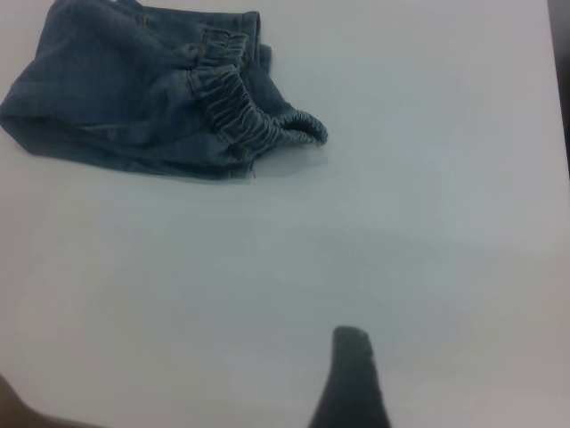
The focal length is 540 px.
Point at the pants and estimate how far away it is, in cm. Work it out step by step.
Location: (117, 98)
Opposite edges: (20, 75), (285, 101)
Apparent size = sqrt((285 - 20)^2 + (101 - 75)^2) = 266 px
True size: about 26.0 cm
Distance from the camera = focal length * true size / apparent size = 540 * 26.0 / 266 = 52.8 cm
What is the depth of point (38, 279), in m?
0.455
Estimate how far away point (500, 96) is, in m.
0.583
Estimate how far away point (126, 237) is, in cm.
47.8
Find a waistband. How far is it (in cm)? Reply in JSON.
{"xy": [246, 120], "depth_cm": 46.5}
